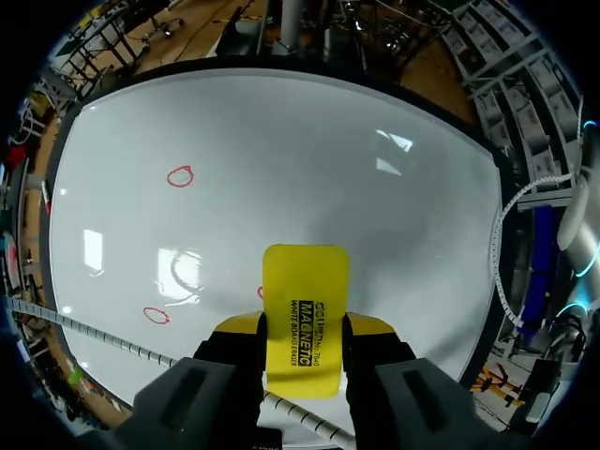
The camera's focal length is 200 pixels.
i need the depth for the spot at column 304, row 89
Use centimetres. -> 19.0 cm.
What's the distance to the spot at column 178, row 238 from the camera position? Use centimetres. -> 17.3 cm.
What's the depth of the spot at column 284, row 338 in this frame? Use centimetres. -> 10.1 cm.
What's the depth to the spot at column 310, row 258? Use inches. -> 4.2 in.
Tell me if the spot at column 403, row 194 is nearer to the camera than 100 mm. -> No.
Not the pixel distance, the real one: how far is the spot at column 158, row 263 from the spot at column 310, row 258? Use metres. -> 0.173 m.
